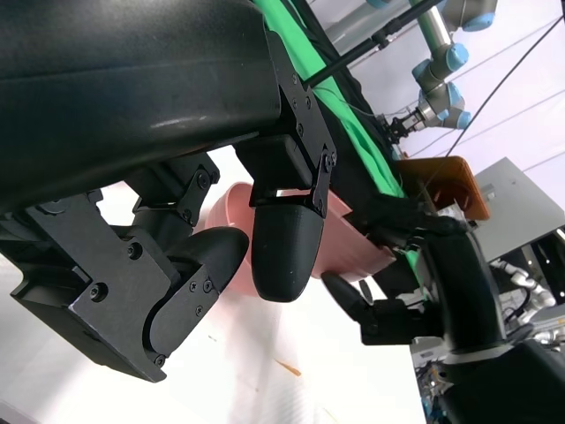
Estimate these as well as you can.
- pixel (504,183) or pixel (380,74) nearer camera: pixel (504,183)
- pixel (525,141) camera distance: 2.13 m
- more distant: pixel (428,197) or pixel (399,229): pixel (428,197)
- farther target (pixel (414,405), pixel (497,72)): pixel (497,72)
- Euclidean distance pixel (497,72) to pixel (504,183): 0.74 m
